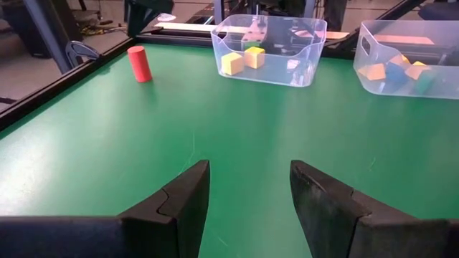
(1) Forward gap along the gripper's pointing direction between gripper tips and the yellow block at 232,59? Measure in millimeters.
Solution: 336 mm
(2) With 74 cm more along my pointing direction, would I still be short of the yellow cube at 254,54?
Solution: no
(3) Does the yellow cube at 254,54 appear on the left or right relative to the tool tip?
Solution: right
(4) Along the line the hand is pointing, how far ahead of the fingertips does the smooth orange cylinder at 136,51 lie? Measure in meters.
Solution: 0.34 m
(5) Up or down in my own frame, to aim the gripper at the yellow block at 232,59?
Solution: up
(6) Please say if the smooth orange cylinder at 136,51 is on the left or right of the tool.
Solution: left
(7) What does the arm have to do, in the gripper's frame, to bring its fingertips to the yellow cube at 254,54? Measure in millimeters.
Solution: right 28 mm, then up 44 mm, then forward 319 mm
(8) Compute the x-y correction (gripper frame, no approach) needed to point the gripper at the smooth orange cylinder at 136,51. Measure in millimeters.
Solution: left 181 mm, then up 48 mm
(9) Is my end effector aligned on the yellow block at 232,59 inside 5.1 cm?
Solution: yes
